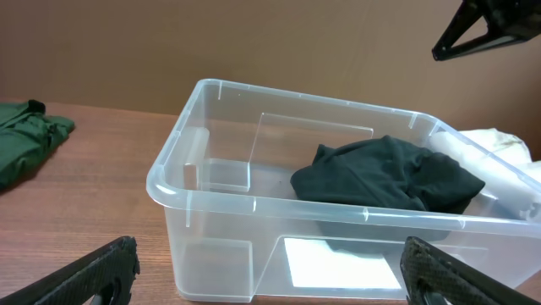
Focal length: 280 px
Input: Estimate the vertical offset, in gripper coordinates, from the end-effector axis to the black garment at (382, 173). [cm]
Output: 11.4 down
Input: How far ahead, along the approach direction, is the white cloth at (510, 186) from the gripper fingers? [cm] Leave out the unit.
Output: 18.8
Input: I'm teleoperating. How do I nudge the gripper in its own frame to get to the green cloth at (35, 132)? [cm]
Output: 33.1 left, 6.9 down, 28.1 forward
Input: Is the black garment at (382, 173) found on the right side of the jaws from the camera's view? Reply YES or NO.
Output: YES
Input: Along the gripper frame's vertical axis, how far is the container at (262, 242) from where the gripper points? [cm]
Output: 8.5 down
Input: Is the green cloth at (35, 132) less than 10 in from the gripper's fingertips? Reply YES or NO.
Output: NO
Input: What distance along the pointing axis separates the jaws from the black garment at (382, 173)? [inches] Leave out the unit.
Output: 9.7
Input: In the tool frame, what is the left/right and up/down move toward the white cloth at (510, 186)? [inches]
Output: 10.6 right, 3.8 down
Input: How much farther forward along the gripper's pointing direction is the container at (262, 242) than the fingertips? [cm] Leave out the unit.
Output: 9.2
